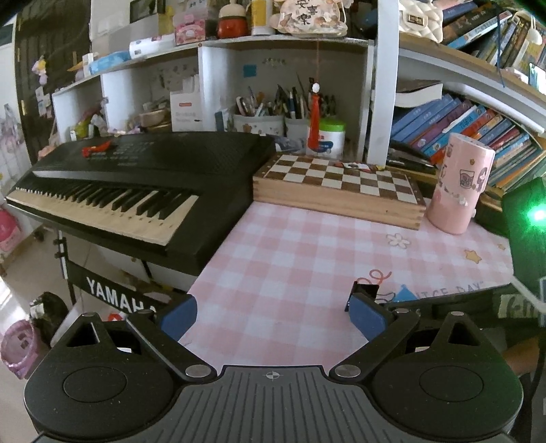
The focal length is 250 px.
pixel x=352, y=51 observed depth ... 21 in.
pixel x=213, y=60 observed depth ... 21 in.
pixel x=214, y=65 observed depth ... 22 in.
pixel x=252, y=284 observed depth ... 11 in.
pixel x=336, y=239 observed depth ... 14 in.
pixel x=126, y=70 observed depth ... 25 in.
